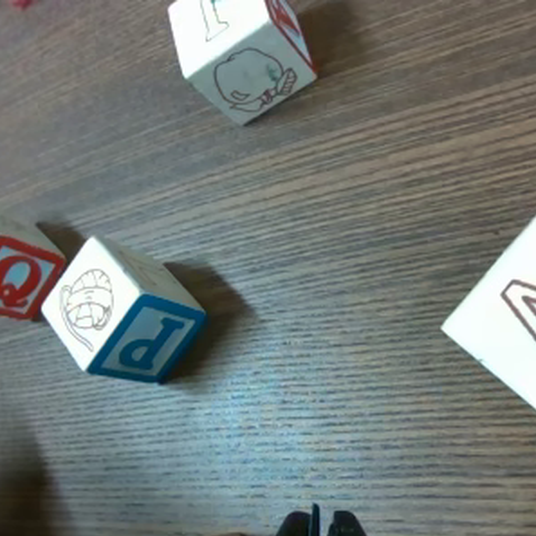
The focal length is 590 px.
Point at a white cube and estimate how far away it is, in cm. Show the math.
Location: (123, 314)
Edge pixels: (64, 275), (179, 359)
Size in pixels = √((179 - 64)² + (359 - 275)²) = 142 px
Physical size ≈ 4.2 cm
Distance from the camera = focal length · physical size / size in pixels = 590 · 4.2 / 142 = 17.5 cm
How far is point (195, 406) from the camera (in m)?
0.179
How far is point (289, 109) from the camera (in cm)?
18.5
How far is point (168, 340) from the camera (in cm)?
17.8
